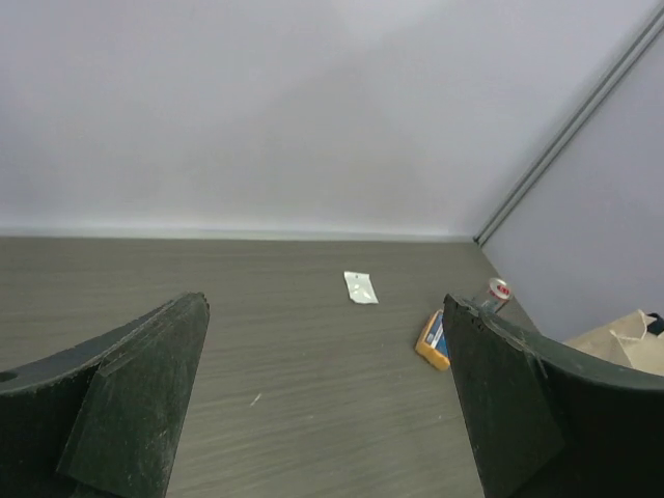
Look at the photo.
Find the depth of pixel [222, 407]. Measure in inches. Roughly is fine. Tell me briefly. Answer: The distance from the camera to pixel [222, 407] is 22 in.
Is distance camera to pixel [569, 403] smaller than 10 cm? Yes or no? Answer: yes
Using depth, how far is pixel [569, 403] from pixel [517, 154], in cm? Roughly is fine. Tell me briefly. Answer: Pixel [517, 154] lies at a distance from pixel [569, 403] of about 98 cm.
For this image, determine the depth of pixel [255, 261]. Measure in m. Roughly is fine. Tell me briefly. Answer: From the lens, pixel [255, 261] is about 0.78 m away.
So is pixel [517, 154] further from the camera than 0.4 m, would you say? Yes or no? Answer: yes
